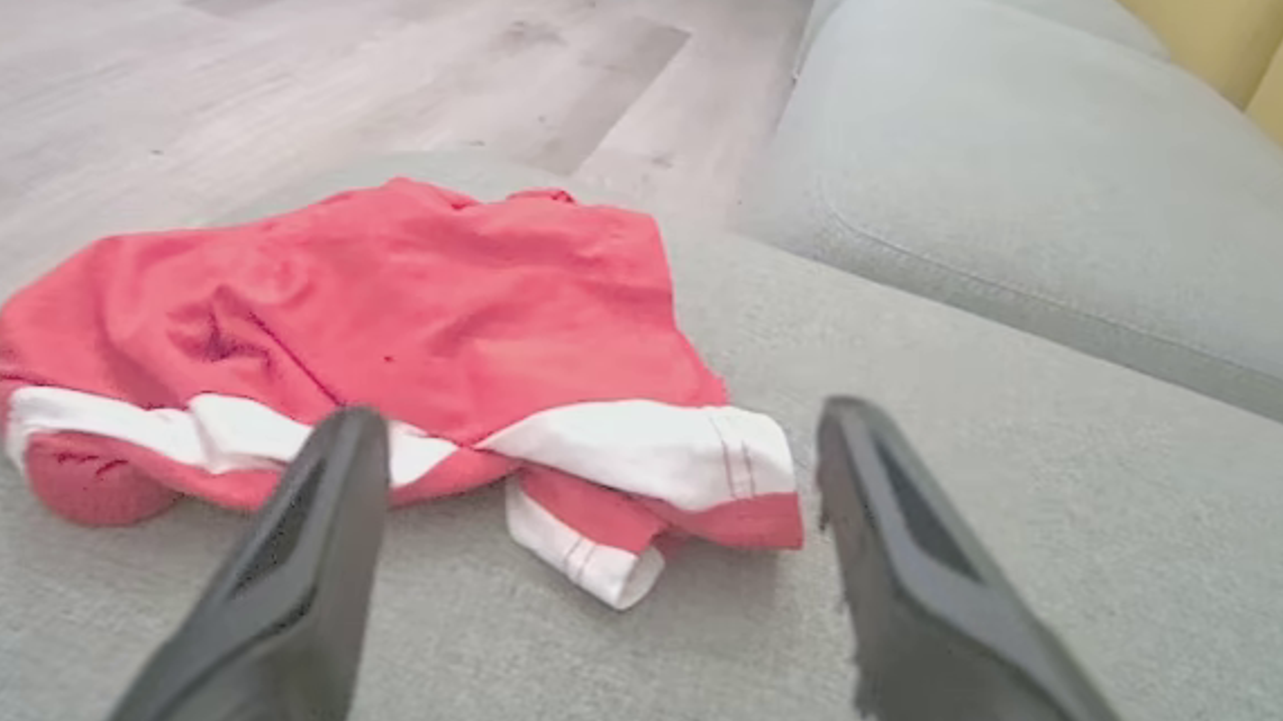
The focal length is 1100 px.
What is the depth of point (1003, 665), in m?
0.07
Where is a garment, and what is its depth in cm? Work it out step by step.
Location: (461, 313)
Opposite edges: (3, 307), (779, 430)
Size in the image = √((779 − 3)² + (430 − 307)²) = 786 px
Actual size ≈ 22.0 cm
Distance = focal length × actual size ÷ size in the image = 1100 × 22.0 ÷ 786 = 30.8 cm
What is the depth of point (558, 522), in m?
0.29
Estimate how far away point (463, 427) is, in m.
0.31
